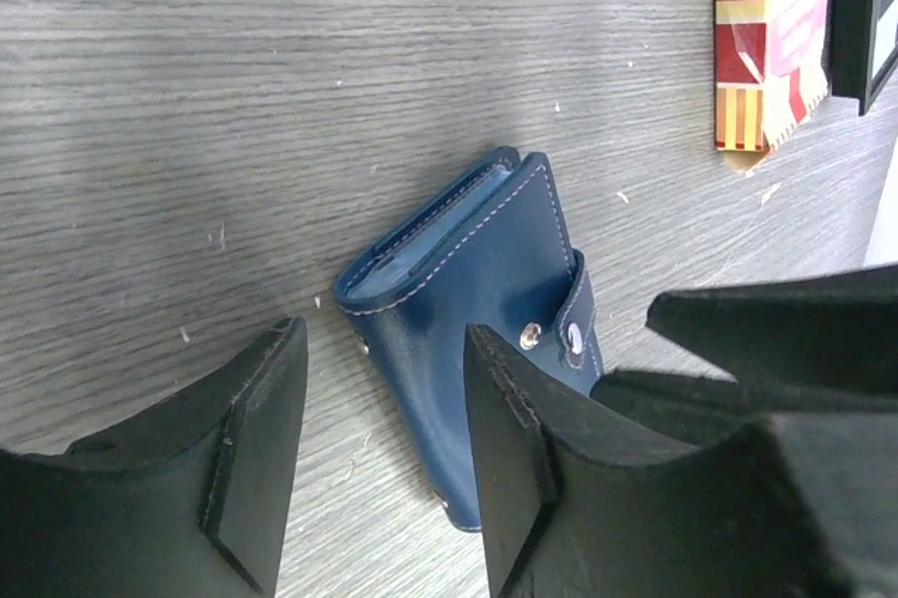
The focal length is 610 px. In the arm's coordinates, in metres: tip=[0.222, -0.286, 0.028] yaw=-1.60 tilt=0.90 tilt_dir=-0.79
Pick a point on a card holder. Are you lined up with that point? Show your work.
Card holder: pixel (477, 263)
Where the gripper would land if it went straight down: (378, 335)
Gap right in the image ≈ 0.029 m
Gap up in the image ≈ 0.015 m
Image right, in the arm's axes = (cos(yaw), sin(yaw)) = (cos(-1.60), sin(-1.60)) = (-0.029, -1.000)
Image up, in the arm's axes = (-sin(yaw), cos(yaw)) = (1.000, -0.029)
Move = gap right · image right + gap up · image up = 0.029 · (-0.029, -1.000) + 0.015 · (1.000, -0.029) = (0.014, -0.029) m
Target = tip + move = (0.222, -0.286) + (0.014, -0.029) = (0.236, -0.315) m
Length of the move = √(0.014² + (-0.029)²) = 0.032 m
Lined up (within 0.02 m)? 0.032 ≥ 0.02, so no
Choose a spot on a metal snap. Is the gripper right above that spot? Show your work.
Metal snap: pixel (531, 336)
Where the gripper would land if it went straight down: (378, 335)
Gap right in the image ≈ 0.052 m
Gap up in the image ≈ -0.011 m
Image right, in the arm's axes = (cos(yaw), sin(yaw)) = (cos(-1.60), sin(-1.60)) = (-0.029, -1.000)
Image up, in the arm's axes = (-sin(yaw), cos(yaw)) = (1.000, -0.029)
Move = gap right · image right + gap up · image up = 0.052 · (-0.029, -1.000) + (-0.011) · (1.000, -0.029) = (-0.013, -0.052) m
Target = tip + move = (0.222, -0.286) + (-0.013, -0.052) = (0.209, -0.338) m
Length of the move = √((-0.013)² + (-0.052)²) = 0.054 m
Lined up (within 0.02 m)? 0.054 ≥ 0.02, so no
